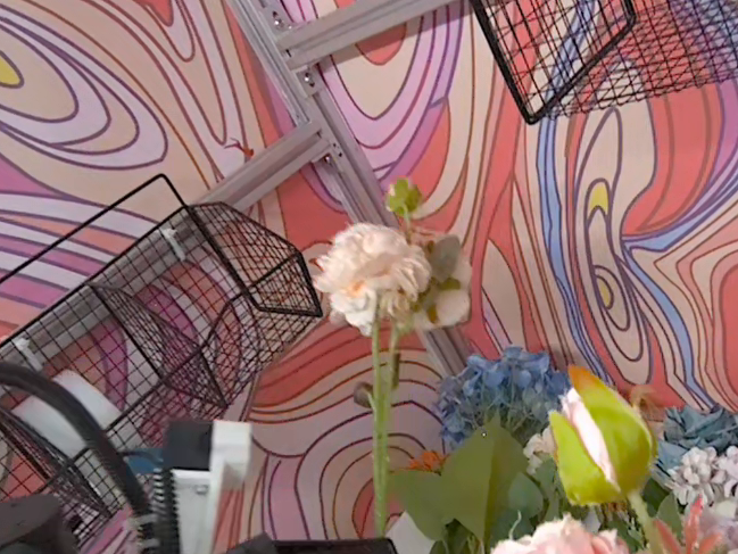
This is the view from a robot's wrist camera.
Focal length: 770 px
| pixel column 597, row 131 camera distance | 687 millimetres |
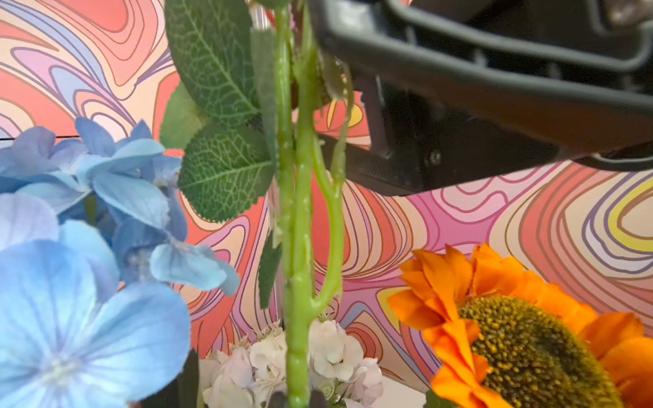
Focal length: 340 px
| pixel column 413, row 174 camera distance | 147 millimetres |
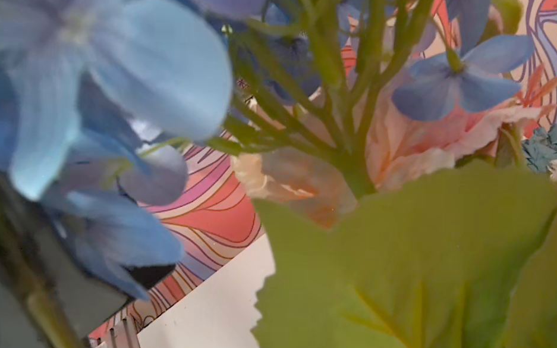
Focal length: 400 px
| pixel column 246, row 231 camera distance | 851 millimetres |
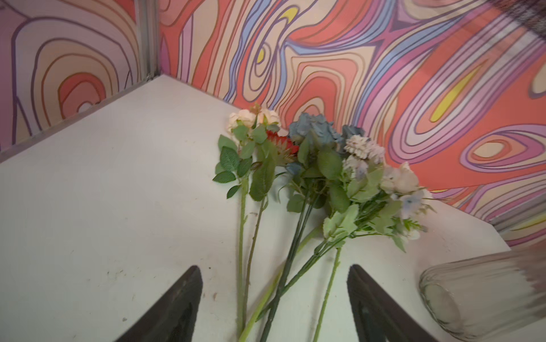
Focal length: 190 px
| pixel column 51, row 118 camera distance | 340 millimetres |
